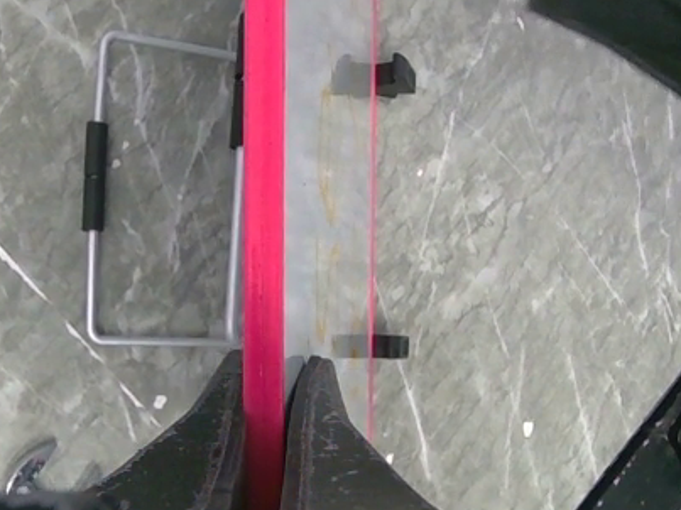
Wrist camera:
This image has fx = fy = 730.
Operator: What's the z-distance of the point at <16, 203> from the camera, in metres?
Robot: Estimated at 0.337 metres.
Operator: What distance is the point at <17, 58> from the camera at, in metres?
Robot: Roughly 0.340 metres.
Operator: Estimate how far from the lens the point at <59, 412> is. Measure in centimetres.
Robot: Around 34.3 centimetres.
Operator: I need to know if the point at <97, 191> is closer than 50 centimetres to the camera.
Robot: yep
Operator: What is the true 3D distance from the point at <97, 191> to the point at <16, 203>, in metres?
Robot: I'd say 0.037 metres.
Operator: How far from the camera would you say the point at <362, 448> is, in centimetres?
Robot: It's about 9.3 centimetres away.
